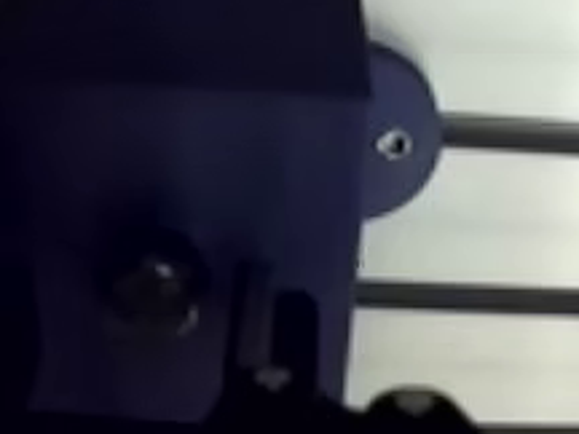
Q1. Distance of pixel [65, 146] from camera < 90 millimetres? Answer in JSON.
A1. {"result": false}

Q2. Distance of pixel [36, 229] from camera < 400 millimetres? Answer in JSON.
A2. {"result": true}

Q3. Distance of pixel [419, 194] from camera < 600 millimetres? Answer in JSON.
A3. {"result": true}

